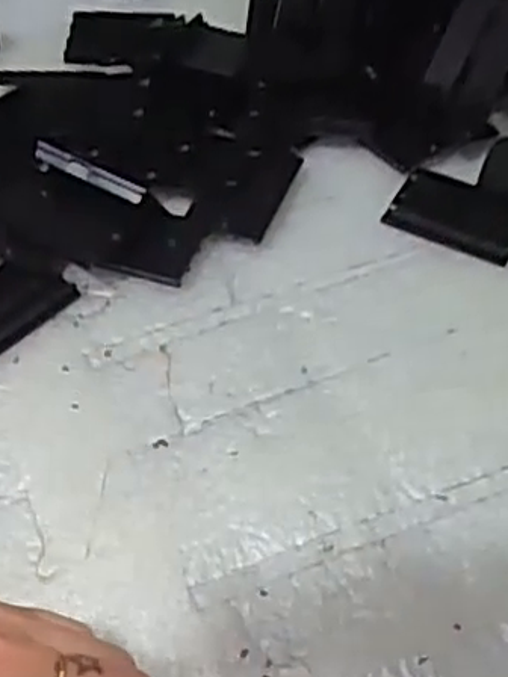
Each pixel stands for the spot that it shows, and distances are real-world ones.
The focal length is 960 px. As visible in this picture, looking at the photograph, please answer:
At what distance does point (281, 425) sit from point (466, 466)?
0.07 meters

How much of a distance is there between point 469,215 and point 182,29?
174mm

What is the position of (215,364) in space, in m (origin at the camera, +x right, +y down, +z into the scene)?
(-0.015, 0.011, 0.379)

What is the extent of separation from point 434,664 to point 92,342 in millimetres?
180

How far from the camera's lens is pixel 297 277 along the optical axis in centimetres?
41.3

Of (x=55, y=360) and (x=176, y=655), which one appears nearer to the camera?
(x=176, y=655)

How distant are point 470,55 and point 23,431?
0.26 m

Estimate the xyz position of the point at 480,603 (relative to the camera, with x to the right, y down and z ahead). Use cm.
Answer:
(7.5, 8.9, 32.3)

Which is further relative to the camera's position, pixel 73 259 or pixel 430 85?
pixel 430 85

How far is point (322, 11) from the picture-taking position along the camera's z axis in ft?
1.57

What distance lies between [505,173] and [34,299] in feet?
0.67

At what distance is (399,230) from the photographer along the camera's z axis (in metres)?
0.43

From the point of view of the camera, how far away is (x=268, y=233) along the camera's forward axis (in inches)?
16.80

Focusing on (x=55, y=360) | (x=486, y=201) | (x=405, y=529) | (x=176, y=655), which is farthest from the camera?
(x=486, y=201)

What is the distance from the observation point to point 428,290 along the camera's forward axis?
413mm

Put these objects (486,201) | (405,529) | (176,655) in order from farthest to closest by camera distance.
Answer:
1. (486,201)
2. (405,529)
3. (176,655)

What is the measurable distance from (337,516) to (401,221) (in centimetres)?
14.7

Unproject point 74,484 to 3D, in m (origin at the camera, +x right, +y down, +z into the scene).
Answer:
(-0.065, 0.053, 0.341)

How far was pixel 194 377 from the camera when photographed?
37.5cm

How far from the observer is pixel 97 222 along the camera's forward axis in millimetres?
403

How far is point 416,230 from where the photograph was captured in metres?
0.43

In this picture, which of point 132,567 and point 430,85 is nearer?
point 132,567

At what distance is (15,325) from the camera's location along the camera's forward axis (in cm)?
38.6
